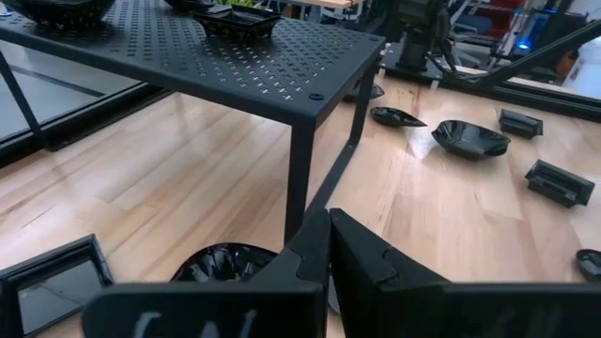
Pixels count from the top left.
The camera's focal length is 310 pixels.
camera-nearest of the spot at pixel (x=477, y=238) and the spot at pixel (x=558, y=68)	spot at pixel (x=477, y=238)
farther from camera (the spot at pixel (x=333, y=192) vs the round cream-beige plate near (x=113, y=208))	Not in the image.
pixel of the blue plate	No blue plate visible.
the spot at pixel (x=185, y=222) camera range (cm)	28
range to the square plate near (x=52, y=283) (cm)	22
